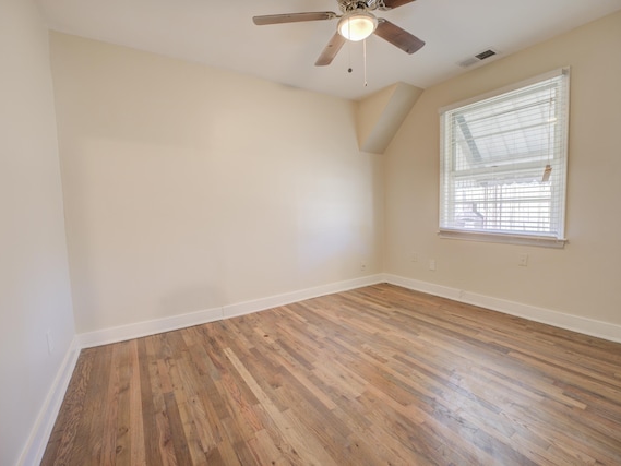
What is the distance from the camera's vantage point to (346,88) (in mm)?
3448

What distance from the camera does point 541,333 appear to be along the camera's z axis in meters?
2.44

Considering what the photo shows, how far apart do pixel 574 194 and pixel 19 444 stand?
157 inches

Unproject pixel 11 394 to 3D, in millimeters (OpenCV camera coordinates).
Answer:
(-1253, 677, 1143)

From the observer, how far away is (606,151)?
228 centimetres

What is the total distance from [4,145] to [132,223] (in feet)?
4.13

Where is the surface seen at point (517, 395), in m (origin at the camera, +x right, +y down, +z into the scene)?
(1.25, 0.98, 1.66)

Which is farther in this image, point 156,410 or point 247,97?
point 247,97

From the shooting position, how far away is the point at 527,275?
2763 mm

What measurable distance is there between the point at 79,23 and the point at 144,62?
0.48m

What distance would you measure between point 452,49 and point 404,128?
4.07ft

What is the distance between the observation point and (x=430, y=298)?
3.44 metres

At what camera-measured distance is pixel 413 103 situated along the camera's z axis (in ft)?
11.9

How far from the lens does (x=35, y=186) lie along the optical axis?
1633mm

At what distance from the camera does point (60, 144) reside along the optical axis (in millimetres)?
2214

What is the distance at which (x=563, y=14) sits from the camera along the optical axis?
217 centimetres

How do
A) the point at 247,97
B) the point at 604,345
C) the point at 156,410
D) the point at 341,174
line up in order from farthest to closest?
the point at 341,174 → the point at 247,97 → the point at 604,345 → the point at 156,410

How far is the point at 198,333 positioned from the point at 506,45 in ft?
13.0

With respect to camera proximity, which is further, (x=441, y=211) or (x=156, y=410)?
(x=441, y=211)

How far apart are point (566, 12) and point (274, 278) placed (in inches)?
138

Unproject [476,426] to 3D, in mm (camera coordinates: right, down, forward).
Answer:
(863, 1005, 1434)

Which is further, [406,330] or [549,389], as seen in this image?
[406,330]

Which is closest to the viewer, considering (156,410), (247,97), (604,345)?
(156,410)
